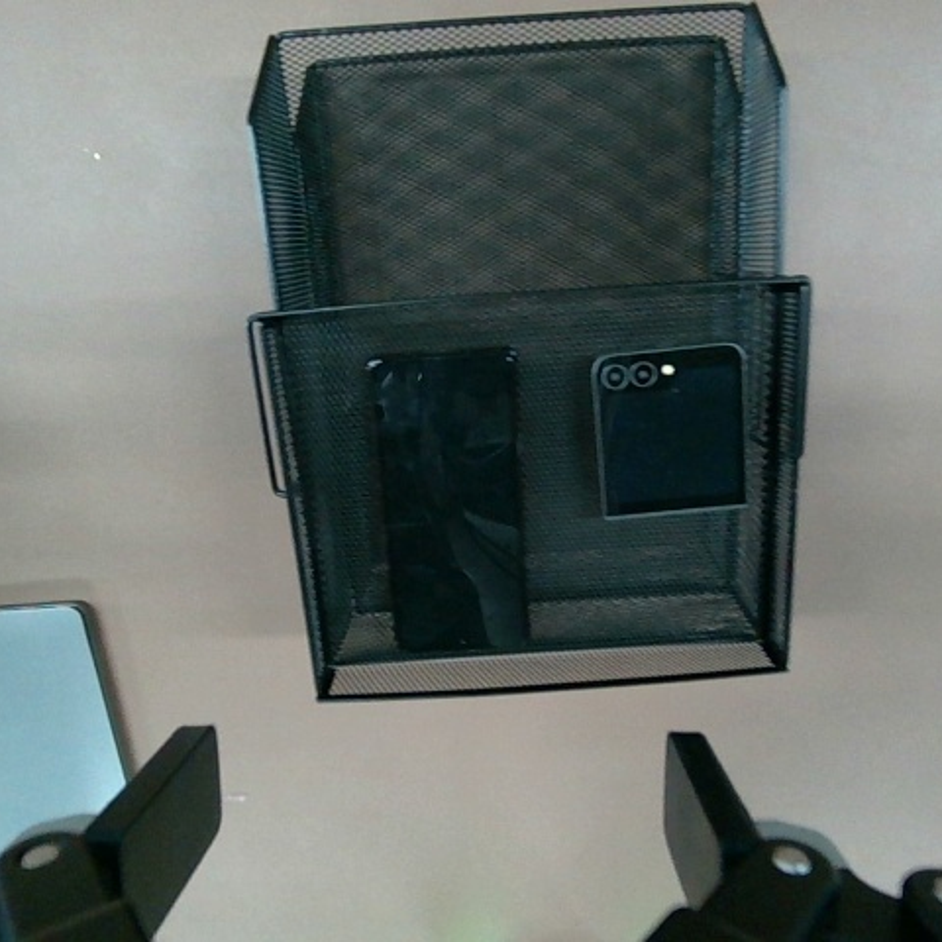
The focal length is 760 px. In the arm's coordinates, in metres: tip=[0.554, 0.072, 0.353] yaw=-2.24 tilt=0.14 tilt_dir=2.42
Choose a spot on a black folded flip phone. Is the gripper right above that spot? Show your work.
Black folded flip phone: pixel (670, 432)
Spot straight below the gripper: (475, 484)
Gap right in the picture ≈ 0.093 m
Gap up in the picture ≈ 0.025 m
Picture right, in the arm's axes = (cos(yaw), sin(yaw)) = (cos(-2.24), sin(-2.24)) = (-0.620, -0.784)
Picture up, in the arm's axes = (-sin(yaw), cos(yaw)) = (0.784, -0.620)
Move = gap right × picture right + gap up × picture up = 0.093 × (-0.620, -0.784) + 0.025 × (0.784, -0.620) = (-0.038, -0.088) m
New position = tip + move = (0.554, 0.072) + (-0.038, -0.088) = (0.516, -0.016) m
Length of the move = √((-0.038)² + (-0.088)²) = 0.096 m
Lined up (within 0.02 m)? 0.096 ≥ 0.02, so no
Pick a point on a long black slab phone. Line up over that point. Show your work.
Long black slab phone: pixel (448, 501)
Spot straight below the gripper: (475, 484)
Gap right in the picture ≈ -0.014 m
Gap up in the picture ≈ -0.008 m
Picture right, in the arm's axes = (cos(yaw), sin(yaw)) = (cos(-2.24), sin(-2.24)) = (-0.620, -0.784)
Picture up, in the arm's axes = (-sin(yaw), cos(yaw)) = (0.784, -0.620)
Move = gap right × picture right + gap up × picture up = -0.014 × (-0.620, -0.784) + (-0.008) × (0.784, -0.620) = (0.002, 0.016) m
New position = tip + move = (0.554, 0.072) + (0.002, 0.016) = (0.556, 0.088) m
Length of the move = √(0.002² + 0.016²) = 0.016 m
Already lined up (within 0.02 m)? 0.016 < 0.02, so yes
